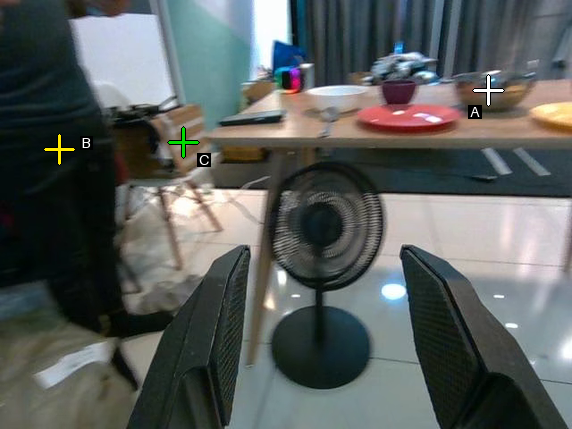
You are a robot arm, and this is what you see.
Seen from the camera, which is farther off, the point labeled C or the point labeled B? the point labeled C
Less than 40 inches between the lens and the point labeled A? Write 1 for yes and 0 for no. 1
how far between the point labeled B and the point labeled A 37.1 inches
